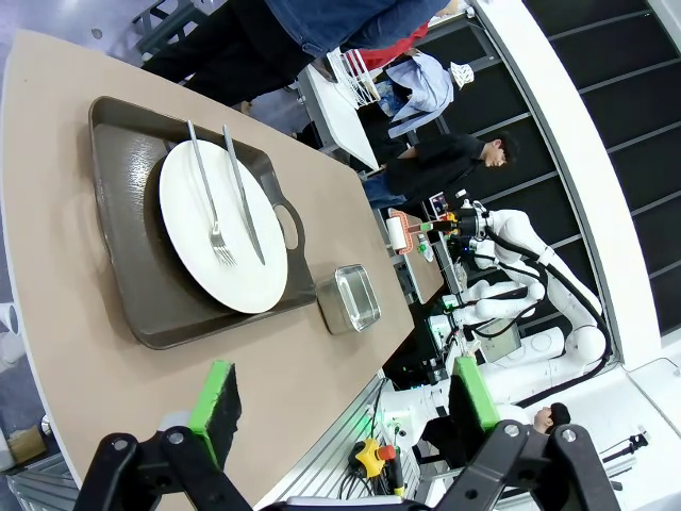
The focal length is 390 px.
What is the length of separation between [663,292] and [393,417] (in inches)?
183.62

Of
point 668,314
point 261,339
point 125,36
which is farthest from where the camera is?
point 668,314

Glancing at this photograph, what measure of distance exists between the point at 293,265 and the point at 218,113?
29.9 cm

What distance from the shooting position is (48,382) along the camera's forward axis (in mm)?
233

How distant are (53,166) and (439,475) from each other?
1452 millimetres

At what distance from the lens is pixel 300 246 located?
27.24 inches

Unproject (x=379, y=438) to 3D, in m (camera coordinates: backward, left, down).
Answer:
(-1.061, -0.117, 0.522)

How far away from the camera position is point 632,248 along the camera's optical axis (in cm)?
382.8

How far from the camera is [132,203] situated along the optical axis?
385mm

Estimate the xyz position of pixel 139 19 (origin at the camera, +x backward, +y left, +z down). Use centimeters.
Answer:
(-167.8, 113.0, -136.7)

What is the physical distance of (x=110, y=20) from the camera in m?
1.467

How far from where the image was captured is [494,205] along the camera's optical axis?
15.822ft

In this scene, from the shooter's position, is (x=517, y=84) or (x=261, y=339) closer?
(x=261, y=339)

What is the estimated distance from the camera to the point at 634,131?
364.1cm

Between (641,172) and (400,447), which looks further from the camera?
(641,172)

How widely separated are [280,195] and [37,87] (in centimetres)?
45.3

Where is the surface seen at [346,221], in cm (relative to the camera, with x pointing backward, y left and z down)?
(-104.4, -1.8, -10.7)

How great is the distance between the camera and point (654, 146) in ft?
11.617

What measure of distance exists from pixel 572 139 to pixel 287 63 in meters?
4.392

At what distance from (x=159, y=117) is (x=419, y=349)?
197.1cm

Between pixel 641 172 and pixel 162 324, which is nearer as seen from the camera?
pixel 162 324

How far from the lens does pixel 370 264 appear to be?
109.4 cm

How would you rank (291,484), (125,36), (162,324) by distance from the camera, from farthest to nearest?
(125,36) → (291,484) → (162,324)
